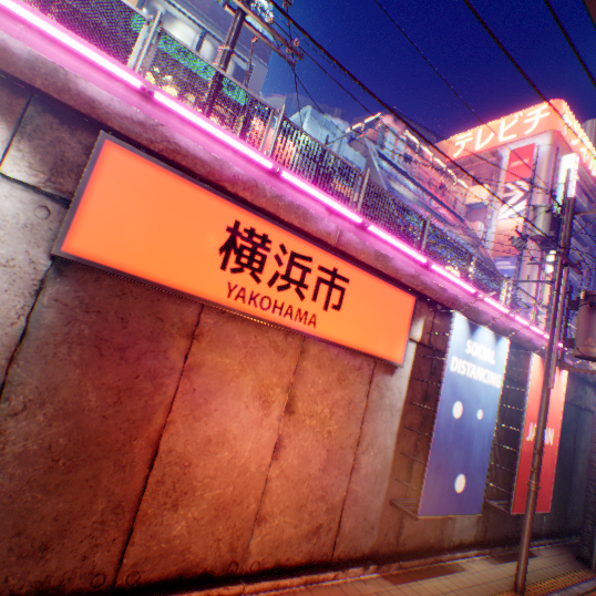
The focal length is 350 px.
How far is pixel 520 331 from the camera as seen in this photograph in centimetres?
1225

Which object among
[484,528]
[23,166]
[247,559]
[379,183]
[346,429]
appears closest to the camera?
[23,166]

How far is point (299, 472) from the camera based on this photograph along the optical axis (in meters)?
6.48

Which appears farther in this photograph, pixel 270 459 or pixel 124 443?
pixel 270 459

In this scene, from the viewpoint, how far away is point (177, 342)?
512 cm

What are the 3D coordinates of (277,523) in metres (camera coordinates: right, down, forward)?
(-0.36, 3.87, 6.23)

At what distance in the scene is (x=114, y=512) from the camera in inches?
185

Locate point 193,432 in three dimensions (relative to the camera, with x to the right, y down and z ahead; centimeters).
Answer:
(-157, 200, 531)

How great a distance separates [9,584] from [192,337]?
3.42 meters

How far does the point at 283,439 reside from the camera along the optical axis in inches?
246

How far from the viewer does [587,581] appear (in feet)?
34.3

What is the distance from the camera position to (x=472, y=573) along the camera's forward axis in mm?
8827

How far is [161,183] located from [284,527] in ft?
19.7

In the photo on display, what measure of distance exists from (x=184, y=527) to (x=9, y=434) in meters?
2.74

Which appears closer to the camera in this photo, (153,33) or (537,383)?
(153,33)

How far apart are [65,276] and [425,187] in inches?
1419

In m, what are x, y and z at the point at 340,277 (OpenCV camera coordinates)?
(0.80, -0.40, 6.76)

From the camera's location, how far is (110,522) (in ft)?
15.3

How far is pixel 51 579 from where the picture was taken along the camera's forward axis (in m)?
4.30

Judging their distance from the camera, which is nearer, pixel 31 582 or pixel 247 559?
pixel 31 582

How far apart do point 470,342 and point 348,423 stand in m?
3.62

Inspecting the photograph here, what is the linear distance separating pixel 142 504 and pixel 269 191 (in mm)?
4954

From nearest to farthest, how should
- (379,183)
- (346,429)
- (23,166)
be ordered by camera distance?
(23,166) → (346,429) → (379,183)
